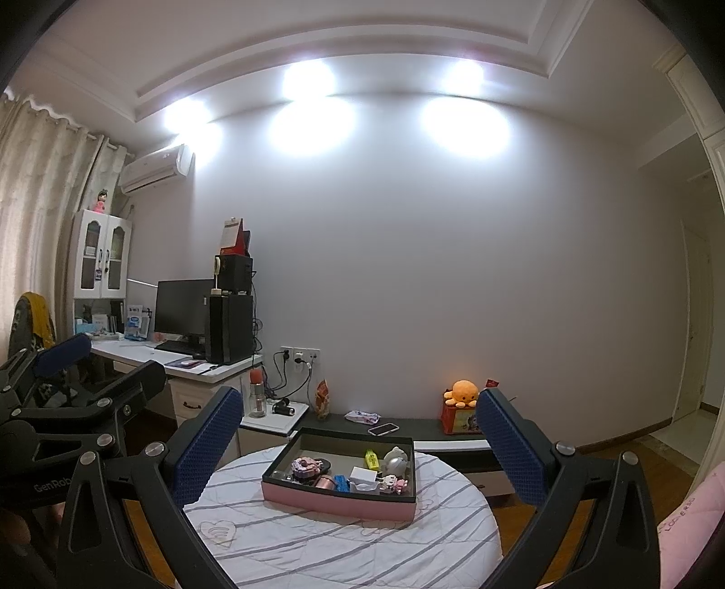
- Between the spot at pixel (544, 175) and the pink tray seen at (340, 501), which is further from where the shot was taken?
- The spot at pixel (544, 175)
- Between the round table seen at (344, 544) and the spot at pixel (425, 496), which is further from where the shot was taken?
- The spot at pixel (425, 496)
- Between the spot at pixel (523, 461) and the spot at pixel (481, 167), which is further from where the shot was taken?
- The spot at pixel (481, 167)
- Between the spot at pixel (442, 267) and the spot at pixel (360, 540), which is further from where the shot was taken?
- The spot at pixel (442, 267)
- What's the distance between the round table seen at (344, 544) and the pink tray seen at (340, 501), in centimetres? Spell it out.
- Eight centimetres
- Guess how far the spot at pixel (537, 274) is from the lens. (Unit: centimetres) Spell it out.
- One hundred forty-one centimetres
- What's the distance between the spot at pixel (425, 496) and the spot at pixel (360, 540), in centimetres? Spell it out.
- Seventeen centimetres
